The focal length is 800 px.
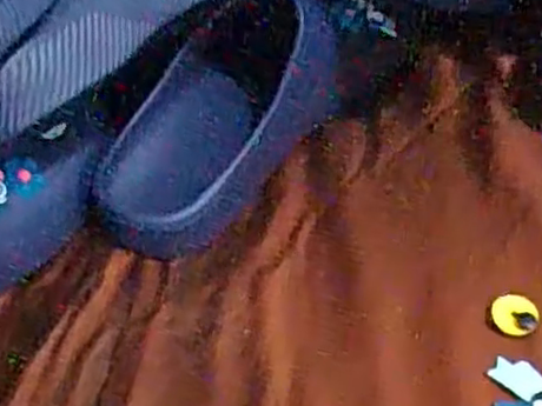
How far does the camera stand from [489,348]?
439 mm

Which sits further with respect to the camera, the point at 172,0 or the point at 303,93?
the point at 303,93

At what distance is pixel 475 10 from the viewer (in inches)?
21.02

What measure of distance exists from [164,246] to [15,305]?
0.095 meters

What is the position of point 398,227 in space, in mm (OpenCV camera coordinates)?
(81, 16, 505)

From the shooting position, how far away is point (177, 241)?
49.0 cm

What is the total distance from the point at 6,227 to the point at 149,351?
0.111m

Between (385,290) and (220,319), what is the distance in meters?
0.099

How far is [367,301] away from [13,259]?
211 millimetres

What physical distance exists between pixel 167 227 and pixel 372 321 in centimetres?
13.8

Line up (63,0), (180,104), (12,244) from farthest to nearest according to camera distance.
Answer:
(180,104)
(12,244)
(63,0)

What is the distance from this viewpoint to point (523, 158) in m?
0.527

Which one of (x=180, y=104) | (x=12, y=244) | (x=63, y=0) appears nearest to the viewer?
(x=63, y=0)

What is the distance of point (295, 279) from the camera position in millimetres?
479

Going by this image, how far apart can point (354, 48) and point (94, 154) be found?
187mm

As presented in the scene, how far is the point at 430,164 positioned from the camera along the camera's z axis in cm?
53.5

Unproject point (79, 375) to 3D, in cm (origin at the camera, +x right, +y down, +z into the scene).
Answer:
(-10.9, 9.8, 44.8)

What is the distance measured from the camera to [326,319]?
0.460 m

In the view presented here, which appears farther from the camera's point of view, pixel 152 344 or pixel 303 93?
pixel 303 93

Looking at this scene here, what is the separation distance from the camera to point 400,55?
21.34 inches

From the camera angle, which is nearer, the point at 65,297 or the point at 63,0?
the point at 63,0

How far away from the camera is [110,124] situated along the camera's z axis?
49.9cm

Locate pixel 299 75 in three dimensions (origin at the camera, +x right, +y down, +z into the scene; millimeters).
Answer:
(19, -85, 534)
